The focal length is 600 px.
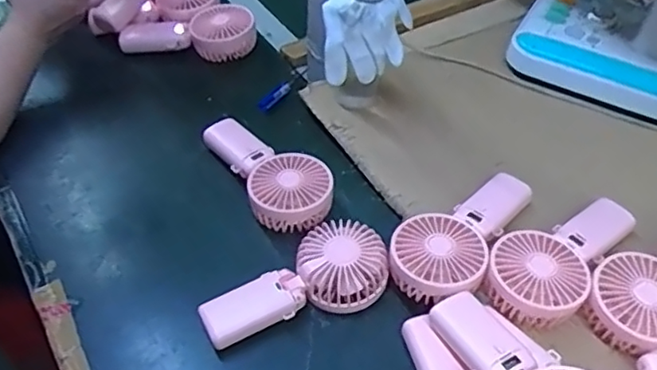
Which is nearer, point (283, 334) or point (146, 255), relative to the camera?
point (283, 334)

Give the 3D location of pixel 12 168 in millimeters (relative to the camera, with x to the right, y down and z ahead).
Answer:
(-360, -18, 674)

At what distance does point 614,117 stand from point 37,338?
945mm

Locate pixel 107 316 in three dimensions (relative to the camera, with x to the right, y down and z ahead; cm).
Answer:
(-21.0, 12.5, 55.8)

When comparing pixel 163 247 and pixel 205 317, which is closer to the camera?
pixel 205 317

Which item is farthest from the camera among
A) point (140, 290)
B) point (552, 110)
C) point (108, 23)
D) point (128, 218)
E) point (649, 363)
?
point (108, 23)

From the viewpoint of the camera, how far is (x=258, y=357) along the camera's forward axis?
0.53m

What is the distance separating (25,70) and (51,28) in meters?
0.06

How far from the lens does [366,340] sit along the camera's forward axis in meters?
0.54

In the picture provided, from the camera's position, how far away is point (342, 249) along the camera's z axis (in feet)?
1.84

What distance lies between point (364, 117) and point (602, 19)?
32.7cm

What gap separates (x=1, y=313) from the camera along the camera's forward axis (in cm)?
95.0

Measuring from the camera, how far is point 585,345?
1.749 feet

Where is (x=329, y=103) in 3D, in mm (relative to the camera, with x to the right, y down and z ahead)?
(1, -99, 730)

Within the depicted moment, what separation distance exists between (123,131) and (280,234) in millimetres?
269

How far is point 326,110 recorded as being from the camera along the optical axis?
724 millimetres

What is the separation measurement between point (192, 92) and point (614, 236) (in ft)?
1.75

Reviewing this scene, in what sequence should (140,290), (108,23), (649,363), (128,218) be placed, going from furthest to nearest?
(108,23) > (128,218) > (140,290) > (649,363)

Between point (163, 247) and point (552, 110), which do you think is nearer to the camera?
point (163, 247)

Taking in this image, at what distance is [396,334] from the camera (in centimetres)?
53.8

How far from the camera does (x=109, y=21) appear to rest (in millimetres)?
833

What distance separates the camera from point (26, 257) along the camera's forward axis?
0.60 meters

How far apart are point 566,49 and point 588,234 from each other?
28.1 centimetres
